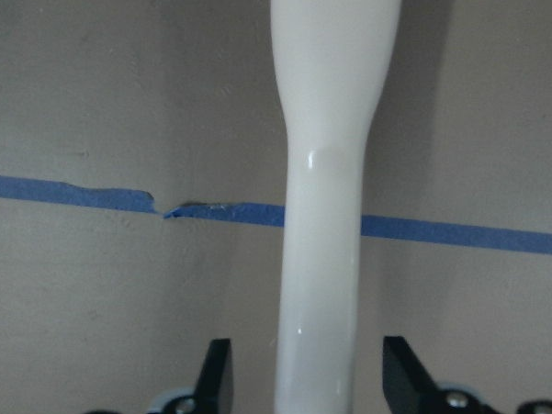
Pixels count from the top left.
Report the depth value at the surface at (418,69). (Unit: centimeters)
17.2 centimeters.

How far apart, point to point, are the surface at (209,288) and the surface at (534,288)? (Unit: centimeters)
15.1 centimeters.

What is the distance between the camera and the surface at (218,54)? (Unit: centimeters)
17.2 centimeters.

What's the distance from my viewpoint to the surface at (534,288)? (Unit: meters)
0.198 meters.

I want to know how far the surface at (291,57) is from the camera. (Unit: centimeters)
12.5 centimeters.

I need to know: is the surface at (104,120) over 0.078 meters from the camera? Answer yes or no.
Yes.

